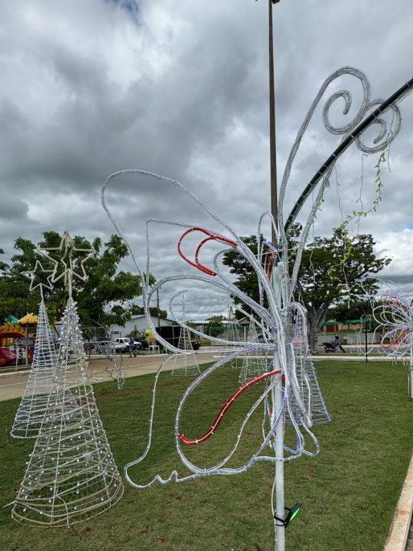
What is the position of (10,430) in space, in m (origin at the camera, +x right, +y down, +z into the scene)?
(-3.55, 2.87, 6.43)

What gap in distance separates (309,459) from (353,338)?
30.9 meters

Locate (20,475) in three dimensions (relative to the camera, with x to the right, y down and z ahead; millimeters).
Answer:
(-2300, 2513, 4294)

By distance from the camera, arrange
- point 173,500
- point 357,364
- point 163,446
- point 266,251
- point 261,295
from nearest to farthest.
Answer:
1. point 261,295
2. point 266,251
3. point 173,500
4. point 163,446
5. point 357,364

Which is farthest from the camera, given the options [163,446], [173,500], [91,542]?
[163,446]

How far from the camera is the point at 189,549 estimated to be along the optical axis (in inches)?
98.5

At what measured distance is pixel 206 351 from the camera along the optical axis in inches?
46.4

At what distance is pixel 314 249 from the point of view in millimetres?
15055

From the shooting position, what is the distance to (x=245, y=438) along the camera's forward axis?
5064 mm

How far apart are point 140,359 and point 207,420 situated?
59.3 feet

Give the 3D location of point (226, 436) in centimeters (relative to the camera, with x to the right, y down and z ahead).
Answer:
(34, 260, 530)

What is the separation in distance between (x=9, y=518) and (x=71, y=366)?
178 centimetres

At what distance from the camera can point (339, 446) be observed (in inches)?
177

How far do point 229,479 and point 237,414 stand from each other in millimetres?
3140

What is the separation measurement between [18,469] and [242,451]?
9.63 ft

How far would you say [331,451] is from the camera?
171 inches

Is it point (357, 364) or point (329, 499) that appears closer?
point (329, 499)

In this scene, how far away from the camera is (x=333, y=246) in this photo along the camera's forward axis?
14.4m

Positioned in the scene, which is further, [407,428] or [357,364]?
[357,364]

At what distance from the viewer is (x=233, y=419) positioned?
6.49m

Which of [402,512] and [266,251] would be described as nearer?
[266,251]

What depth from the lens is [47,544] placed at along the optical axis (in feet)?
9.08

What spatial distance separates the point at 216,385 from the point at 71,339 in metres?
7.06
